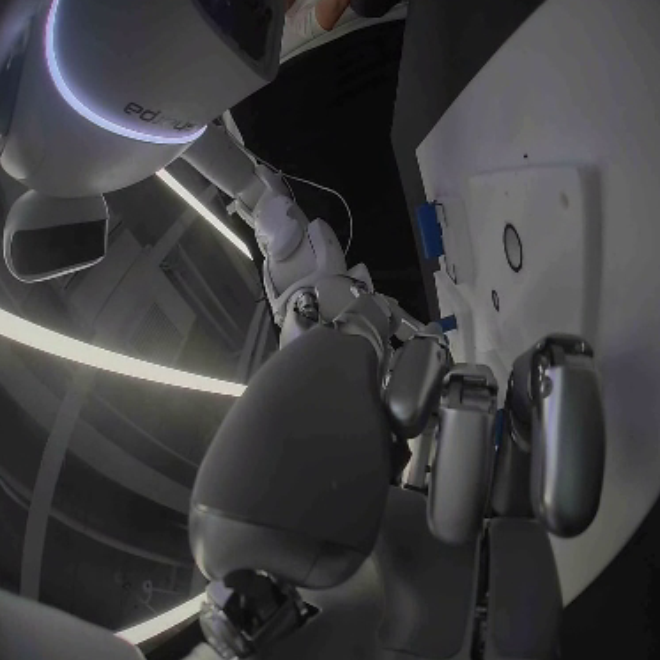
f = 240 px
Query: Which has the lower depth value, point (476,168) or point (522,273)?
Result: point (522,273)
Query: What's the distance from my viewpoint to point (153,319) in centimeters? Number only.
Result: 246.5
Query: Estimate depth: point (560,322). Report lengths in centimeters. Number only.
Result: 6.6
